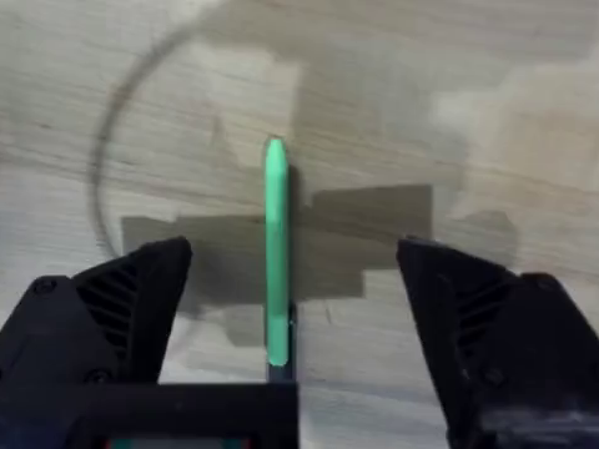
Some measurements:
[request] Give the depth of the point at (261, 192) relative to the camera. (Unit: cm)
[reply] 21.0 cm.
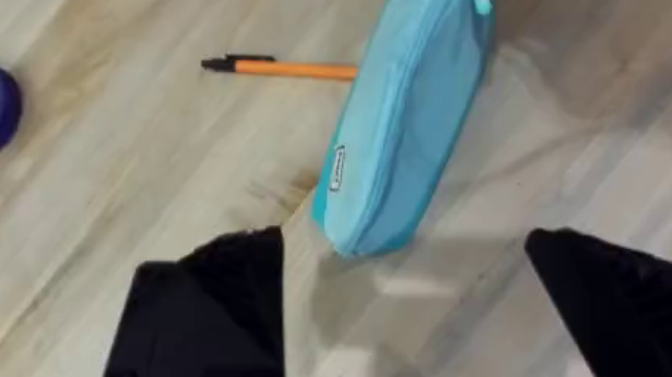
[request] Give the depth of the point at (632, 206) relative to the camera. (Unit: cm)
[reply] 38.8 cm.
